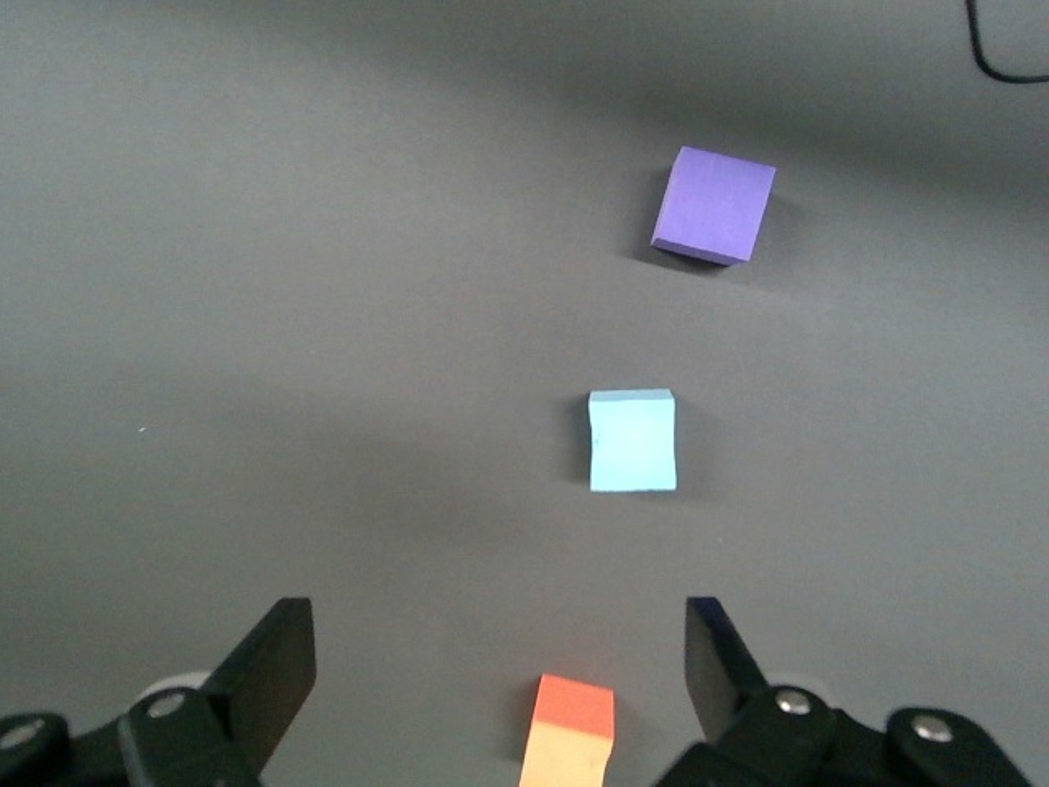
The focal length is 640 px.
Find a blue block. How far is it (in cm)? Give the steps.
Pixel: (631, 422)
Edges: (631, 391), (633, 491)
Size in the image = sqrt((633 - 631)**2 + (491 - 391)**2) = 100 px
Physical size ~ 7.4 cm
Distance = focal length * physical size / size in the image = 640 * 7.4 / 100 = 47.4 cm
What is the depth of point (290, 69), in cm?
48.0
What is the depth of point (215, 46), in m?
0.48
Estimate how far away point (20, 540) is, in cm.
56.2
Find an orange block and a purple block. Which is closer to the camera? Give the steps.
Orange block: pixel (574, 720), depth ~ 47.1 cm
Purple block: pixel (715, 197), depth ~ 40.1 cm
Compare the depths: 40.1 < 47.1
Closer to the camera: purple block
